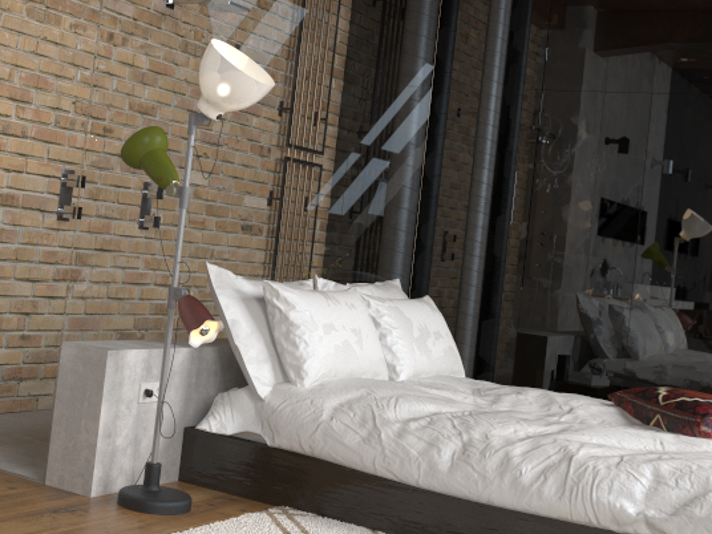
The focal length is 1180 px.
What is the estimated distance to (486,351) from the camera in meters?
7.28

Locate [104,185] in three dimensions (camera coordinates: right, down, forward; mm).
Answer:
(-897, -290, 4136)

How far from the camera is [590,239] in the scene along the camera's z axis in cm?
701

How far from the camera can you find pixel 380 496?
13.2ft

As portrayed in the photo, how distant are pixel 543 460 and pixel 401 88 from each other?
9.32ft

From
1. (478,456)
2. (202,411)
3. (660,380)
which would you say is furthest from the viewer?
(660,380)

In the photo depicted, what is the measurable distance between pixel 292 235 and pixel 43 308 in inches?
48.6

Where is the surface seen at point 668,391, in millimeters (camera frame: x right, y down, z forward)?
(1199, 473, 4754)

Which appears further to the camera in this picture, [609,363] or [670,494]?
[609,363]

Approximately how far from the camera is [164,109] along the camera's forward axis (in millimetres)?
4393

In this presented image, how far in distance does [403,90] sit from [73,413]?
290cm

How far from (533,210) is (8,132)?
3.33m

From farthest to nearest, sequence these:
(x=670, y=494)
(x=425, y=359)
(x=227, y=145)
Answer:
(x=425, y=359)
(x=227, y=145)
(x=670, y=494)

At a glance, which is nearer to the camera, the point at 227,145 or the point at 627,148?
the point at 227,145

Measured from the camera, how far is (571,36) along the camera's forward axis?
710 cm

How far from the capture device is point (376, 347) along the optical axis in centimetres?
479

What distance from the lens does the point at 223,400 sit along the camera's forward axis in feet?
14.2

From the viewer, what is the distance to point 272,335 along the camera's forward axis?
14.6 ft

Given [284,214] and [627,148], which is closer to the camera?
[284,214]

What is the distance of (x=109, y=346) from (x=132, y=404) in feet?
0.71

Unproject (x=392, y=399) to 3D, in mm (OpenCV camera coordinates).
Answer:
(126, 469, 4282)

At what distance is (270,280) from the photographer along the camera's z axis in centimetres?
471

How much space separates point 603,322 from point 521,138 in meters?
1.19
